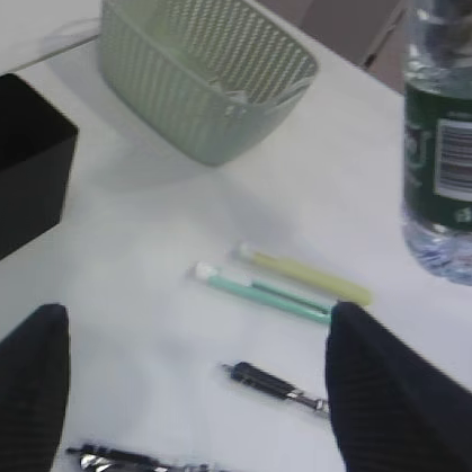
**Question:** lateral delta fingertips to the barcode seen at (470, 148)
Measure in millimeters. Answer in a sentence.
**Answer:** To be in line with the barcode seen at (470, 148), the fingertips should slide 106 mm to the right.

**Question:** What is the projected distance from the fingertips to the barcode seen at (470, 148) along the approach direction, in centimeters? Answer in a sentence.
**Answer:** The fingertips would draw level with the barcode seen at (470, 148) after a forward move of 11 cm.

